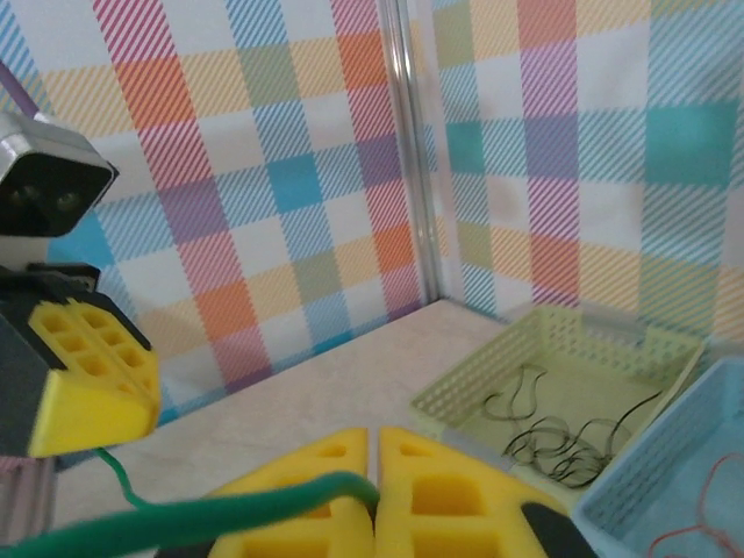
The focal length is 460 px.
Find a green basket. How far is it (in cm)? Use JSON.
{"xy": [606, 363], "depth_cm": 60.8}
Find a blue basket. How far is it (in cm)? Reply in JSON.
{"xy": [644, 499], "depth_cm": 41.7}
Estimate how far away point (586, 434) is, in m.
0.523
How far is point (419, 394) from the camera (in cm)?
52.1
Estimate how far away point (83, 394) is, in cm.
16.2
